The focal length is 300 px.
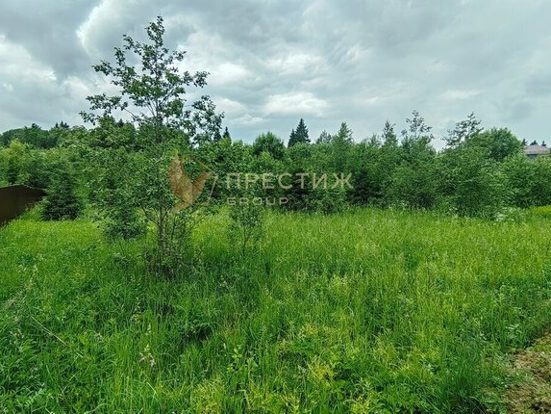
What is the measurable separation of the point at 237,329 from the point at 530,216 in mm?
10632

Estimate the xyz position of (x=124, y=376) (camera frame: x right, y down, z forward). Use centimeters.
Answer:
(-117, 132, 228)

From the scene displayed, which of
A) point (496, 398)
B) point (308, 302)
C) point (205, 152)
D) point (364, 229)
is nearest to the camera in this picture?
point (496, 398)

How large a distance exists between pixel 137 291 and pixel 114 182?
1621mm

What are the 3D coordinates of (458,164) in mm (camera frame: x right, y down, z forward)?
(5697, -1335, 9336)

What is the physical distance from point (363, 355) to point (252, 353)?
0.97 meters

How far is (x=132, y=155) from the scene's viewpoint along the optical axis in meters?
4.29

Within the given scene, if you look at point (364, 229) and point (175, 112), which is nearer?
point (175, 112)

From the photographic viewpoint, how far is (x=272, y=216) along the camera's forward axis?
28.1ft

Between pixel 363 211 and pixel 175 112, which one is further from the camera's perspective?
pixel 363 211

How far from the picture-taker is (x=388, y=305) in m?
3.33

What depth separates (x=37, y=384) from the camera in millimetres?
2148

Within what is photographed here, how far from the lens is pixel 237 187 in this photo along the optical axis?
4.65 meters

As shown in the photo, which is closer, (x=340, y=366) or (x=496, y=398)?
(x=496, y=398)

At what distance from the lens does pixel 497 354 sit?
8.38 feet

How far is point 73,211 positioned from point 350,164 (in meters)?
10.9

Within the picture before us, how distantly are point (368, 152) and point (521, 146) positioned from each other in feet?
150

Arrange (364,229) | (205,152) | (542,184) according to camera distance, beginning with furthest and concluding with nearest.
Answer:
(542,184) → (364,229) → (205,152)

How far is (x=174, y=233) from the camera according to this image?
179 inches

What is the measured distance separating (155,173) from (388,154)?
33.6 feet

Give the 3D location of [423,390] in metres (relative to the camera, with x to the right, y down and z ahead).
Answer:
(1.10, 1.36, 2.22)

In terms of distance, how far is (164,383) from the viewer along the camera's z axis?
2.28m

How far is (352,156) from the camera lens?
11899 mm
